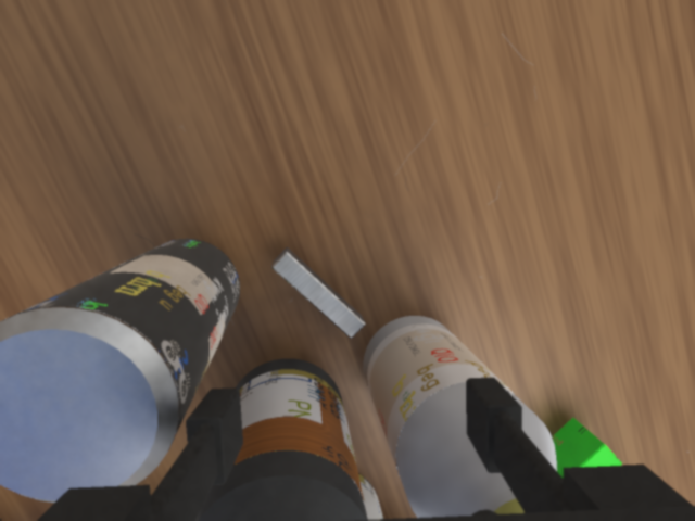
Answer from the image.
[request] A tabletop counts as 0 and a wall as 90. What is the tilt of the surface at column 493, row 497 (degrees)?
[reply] Approximately 60°.
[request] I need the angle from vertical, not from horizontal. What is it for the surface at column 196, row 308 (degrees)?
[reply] Approximately 0°.
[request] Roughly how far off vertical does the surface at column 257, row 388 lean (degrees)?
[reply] Approximately 0°.
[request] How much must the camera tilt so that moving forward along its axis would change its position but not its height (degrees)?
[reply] Approximately 78°.
